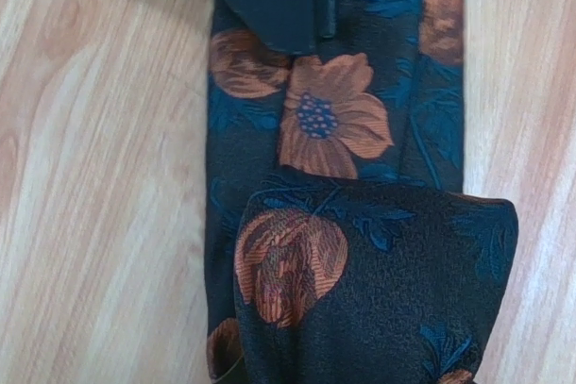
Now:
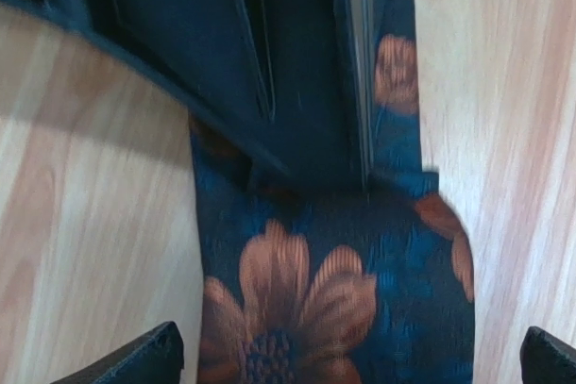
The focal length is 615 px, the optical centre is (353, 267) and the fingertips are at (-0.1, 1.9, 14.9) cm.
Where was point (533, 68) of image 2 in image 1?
[551, 34]
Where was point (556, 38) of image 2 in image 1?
out of view
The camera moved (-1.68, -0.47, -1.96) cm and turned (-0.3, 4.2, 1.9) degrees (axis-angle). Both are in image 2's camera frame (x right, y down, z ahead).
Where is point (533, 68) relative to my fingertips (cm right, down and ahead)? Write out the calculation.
In image 1: (551, 34)
Lens distortion: small
Corrected for the turn = (551, 34) rotated by (0.3, -4.2, -1.9) degrees = (495, 29)
Disparity in y = 29 - 68 = -39 px
Pixels from centre = 29 - 267 = -238 px
Depth = (focal length × move down - pixels from centre × move ahead) / disparity = (615 × (-0.47) - (-238) × (-1.96)) / (-39) = (-289.05 - 466.48) / (-39) = -755.53 / (-39) = 19.4 cm
Right of the camera = (x - centre x) × depth / focal length = (533 - 353) × 19.4 / 615 = 5.7 cm
Down from the camera = (y - centre y) × depth / focal length = (68 - 267) × 19.4 / 615 = -6.3 cm
Offset = (right, down, depth) - fingertips = (5.7, -6.3, 19.4) - (-0.1, 1.9, 14.9) = (5.8, -8.2, 4.5) cm
Would the fingertips close on that exact spot? no
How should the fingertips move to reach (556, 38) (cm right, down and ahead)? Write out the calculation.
In image 1: out of view, so can't triangulate
Depth by eye ≈ 20.0 cm
Right of the camera = (x - centre x) × depth / focal length = (556 - 353) × 20.0 / 615 = 6.6 cm
Down from the camera = (y - centre y) × depth / focal length = (38 - 267) × 20.0 / 615 = -7.4 cm
Offset = (right, down, depth) - fingertips = (6.6, -7.4, 20.0) - (-0.1, 1.9, 14.9) = (6.7, -9.3, 5.1) cm
Would the fingertips close on that exact spot? no
